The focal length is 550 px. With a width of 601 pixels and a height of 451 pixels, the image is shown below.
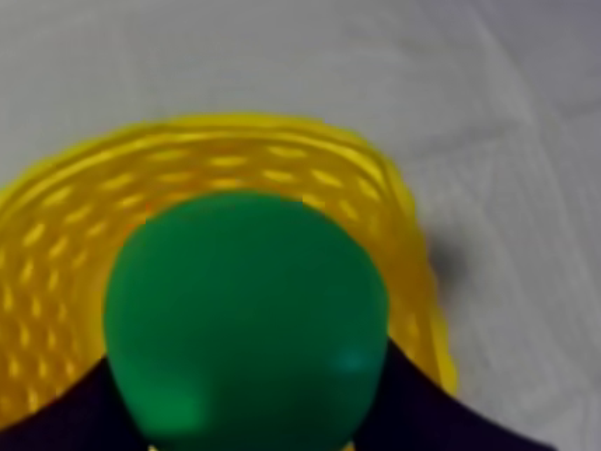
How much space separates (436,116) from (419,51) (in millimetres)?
49

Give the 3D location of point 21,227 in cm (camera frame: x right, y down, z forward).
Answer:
(-10.9, 0.1, 19.4)

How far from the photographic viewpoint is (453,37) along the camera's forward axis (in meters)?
0.342

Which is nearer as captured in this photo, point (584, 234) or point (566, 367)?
point (566, 367)

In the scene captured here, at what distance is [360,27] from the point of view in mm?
338

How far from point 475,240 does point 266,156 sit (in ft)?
0.497

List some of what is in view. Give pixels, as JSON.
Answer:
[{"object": "pear", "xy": [243, 321]}]

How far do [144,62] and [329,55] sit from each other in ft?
0.378

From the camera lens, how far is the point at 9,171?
11.36 inches

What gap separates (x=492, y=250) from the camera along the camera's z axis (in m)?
0.303

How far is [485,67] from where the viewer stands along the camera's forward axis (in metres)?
0.337

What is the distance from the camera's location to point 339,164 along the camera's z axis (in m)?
0.206

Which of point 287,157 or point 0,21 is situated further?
point 0,21

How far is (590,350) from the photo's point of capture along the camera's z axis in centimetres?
29.2

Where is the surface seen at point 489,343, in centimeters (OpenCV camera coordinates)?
(10.6, 6.6, 28.7)

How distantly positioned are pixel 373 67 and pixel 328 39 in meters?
0.034

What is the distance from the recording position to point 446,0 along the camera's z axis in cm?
35.0

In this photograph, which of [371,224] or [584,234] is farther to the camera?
[584,234]
